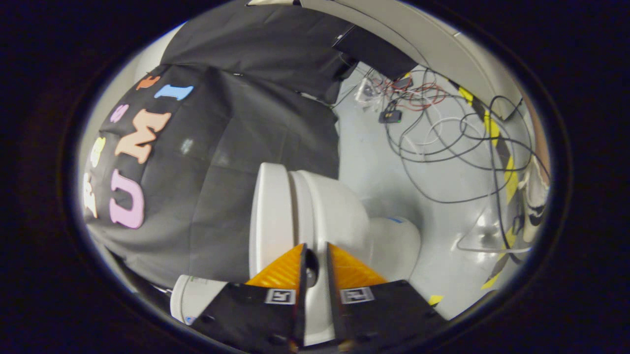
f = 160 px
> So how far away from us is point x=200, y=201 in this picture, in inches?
Looks like 21.8 inches.
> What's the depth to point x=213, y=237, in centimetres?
That's 53.7 centimetres.
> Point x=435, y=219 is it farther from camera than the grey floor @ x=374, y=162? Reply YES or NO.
NO
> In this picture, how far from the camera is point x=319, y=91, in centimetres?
It's 100.0 centimetres away.
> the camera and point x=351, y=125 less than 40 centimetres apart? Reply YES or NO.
NO
